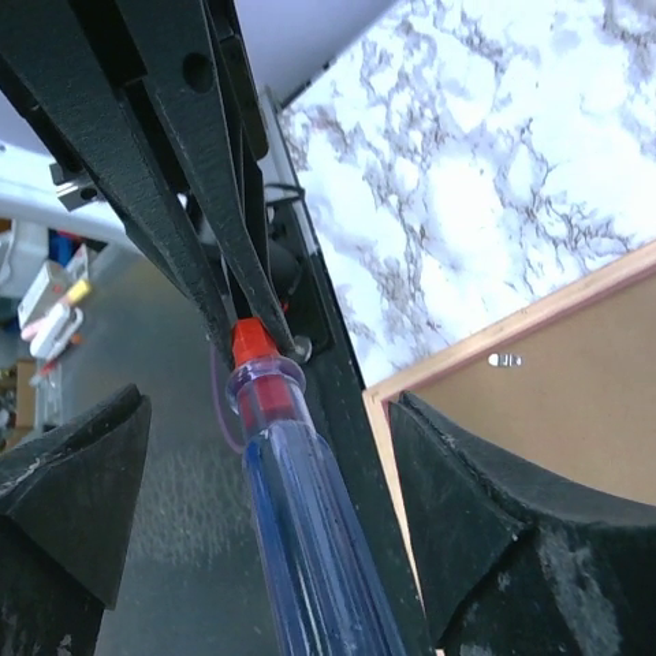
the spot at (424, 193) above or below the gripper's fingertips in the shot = Above
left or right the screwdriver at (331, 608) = Right
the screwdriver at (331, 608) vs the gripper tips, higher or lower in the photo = Lower
